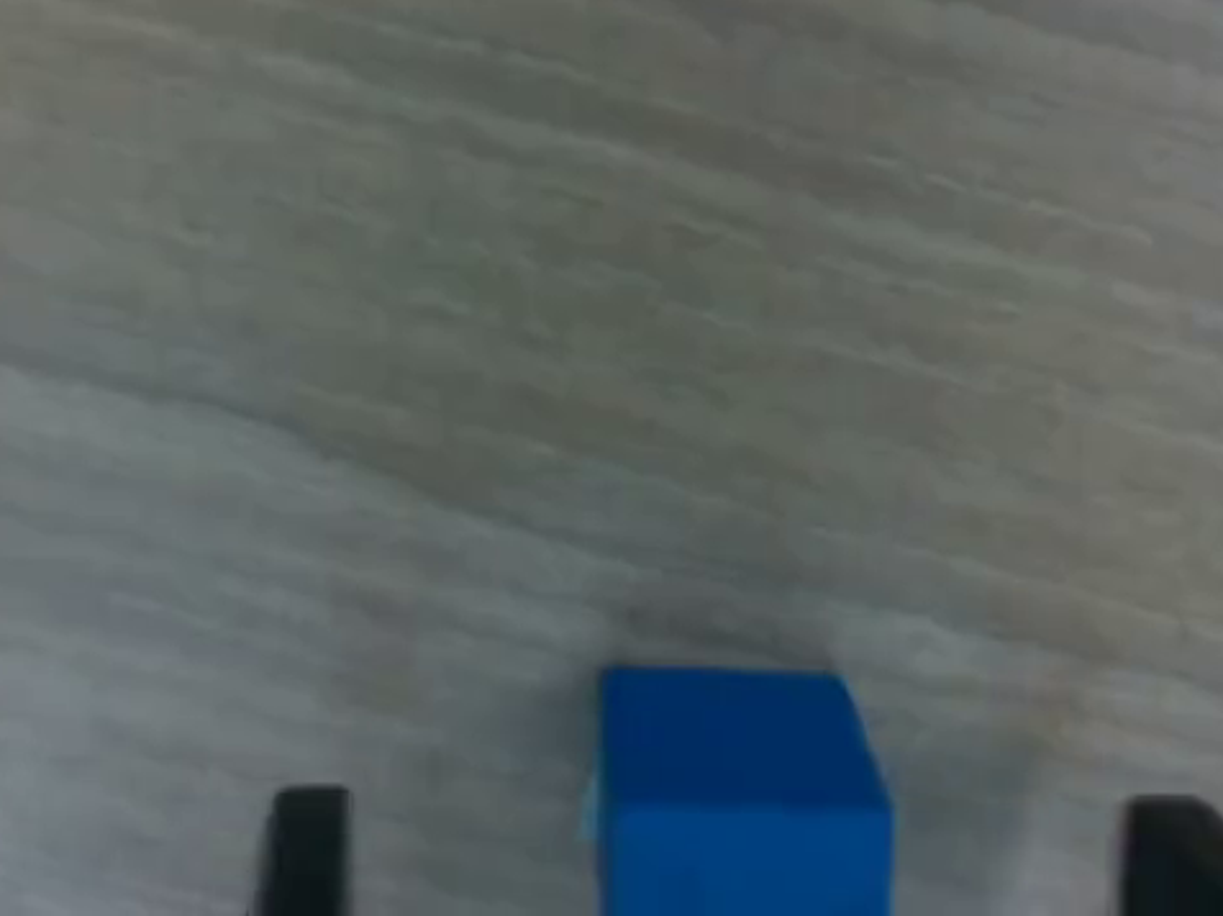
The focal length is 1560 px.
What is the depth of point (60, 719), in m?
0.173
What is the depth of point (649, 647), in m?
0.165
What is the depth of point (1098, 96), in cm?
14.7
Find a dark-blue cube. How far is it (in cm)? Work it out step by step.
Position in the image: (747, 806)
Edges: (601, 791), (885, 791)
Apparent span = 885 - 601 = 284 px
Physical span ≈ 2.6 cm
Depth = focal length * physical span / apparent span = 1560 * 2.6 / 284 = 14.3 cm
